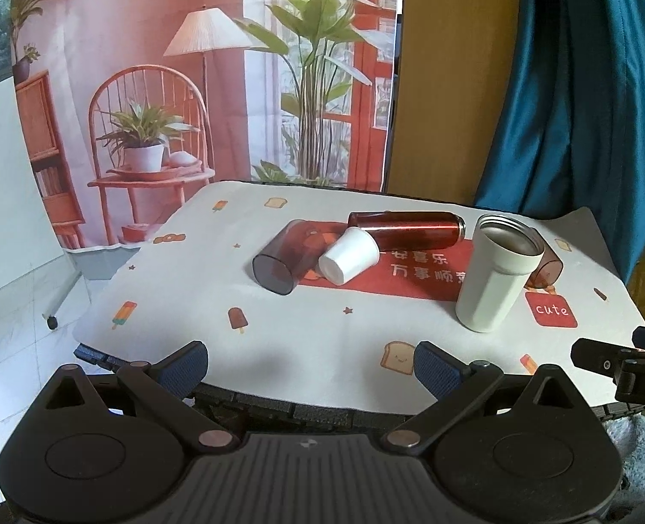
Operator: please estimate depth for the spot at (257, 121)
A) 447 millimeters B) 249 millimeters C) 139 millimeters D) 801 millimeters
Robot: D
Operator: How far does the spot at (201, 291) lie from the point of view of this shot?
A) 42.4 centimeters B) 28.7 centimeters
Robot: A
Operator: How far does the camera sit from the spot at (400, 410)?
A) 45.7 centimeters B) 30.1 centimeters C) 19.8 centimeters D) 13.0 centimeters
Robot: B
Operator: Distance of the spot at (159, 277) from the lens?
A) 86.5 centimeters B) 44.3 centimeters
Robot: B
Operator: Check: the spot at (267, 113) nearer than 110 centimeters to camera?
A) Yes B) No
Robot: A
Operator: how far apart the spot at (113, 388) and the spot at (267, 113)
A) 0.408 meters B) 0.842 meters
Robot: B
